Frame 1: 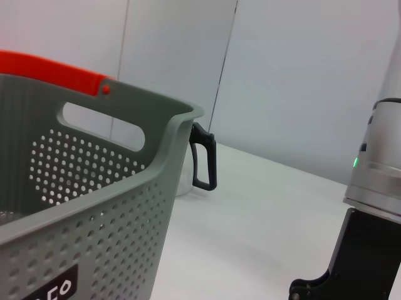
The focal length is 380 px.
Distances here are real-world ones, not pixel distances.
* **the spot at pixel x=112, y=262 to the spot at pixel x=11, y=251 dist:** 9.4 cm
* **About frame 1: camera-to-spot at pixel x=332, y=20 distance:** 81.4 cm
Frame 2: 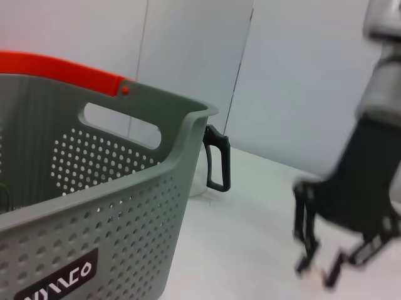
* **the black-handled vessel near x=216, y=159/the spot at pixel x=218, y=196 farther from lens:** The black-handled vessel near x=216, y=159
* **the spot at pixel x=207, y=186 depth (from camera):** 63.3 cm
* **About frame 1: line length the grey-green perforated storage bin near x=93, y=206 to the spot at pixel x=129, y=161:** 17.9 cm
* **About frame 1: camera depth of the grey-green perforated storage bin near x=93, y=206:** 20.5 cm
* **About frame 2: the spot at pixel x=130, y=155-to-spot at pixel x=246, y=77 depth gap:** 52.0 cm
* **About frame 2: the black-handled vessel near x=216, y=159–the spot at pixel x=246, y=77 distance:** 24.3 cm
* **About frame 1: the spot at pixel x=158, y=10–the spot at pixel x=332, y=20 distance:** 39.2 cm
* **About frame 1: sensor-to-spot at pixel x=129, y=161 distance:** 38.3 cm
